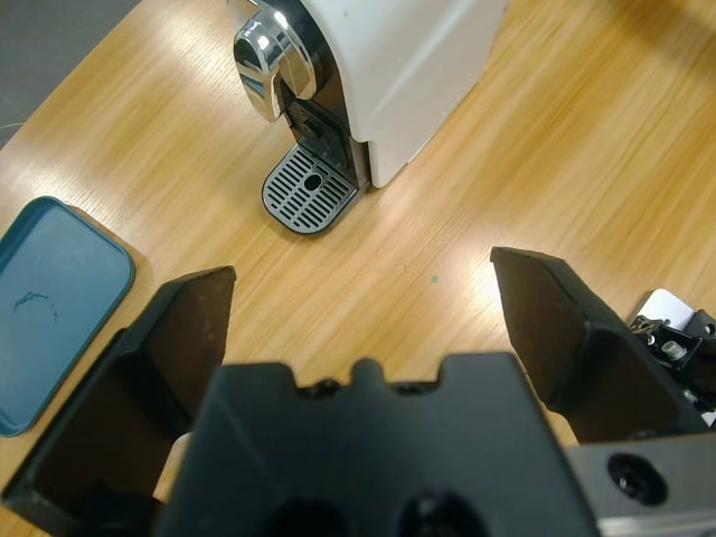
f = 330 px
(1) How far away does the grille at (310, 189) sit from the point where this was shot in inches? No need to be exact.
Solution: about 13 inches
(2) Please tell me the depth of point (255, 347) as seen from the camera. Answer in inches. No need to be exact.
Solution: about 14 inches
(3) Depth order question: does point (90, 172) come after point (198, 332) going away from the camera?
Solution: yes
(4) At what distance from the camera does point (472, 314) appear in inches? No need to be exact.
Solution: about 13 inches
